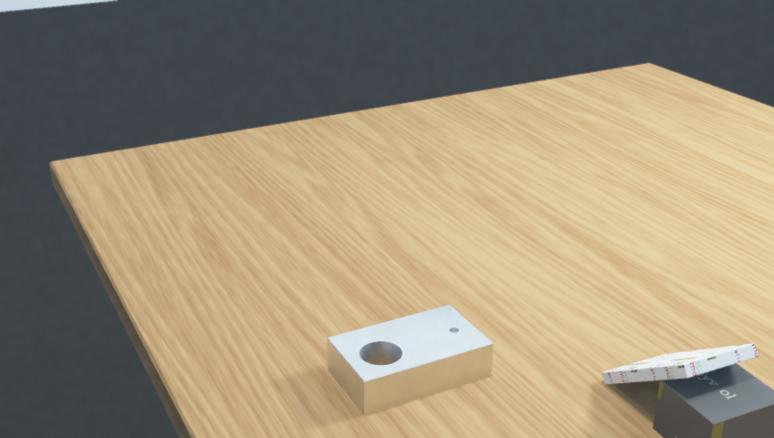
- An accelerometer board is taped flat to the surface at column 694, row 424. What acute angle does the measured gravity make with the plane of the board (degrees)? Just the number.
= 0
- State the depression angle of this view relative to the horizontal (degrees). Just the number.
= 25
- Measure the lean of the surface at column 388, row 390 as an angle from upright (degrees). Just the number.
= 0
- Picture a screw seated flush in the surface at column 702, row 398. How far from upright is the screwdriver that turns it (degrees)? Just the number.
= 0
